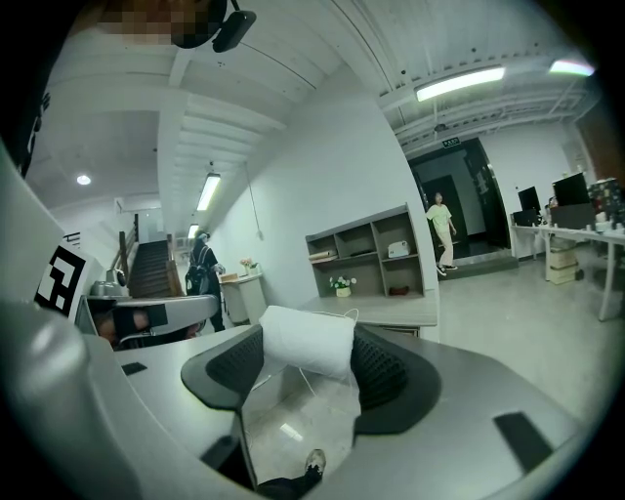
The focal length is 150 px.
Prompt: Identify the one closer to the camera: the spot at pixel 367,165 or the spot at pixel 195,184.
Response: the spot at pixel 367,165

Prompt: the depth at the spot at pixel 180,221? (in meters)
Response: 2.90 metres

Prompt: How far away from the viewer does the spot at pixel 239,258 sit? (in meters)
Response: 2.56 metres

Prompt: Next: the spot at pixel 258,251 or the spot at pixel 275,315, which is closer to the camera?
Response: the spot at pixel 275,315

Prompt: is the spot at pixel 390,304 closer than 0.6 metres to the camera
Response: nope

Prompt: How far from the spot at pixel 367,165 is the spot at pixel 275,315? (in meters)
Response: 1.20 metres

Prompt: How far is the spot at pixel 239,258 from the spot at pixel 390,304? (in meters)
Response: 2.51 metres

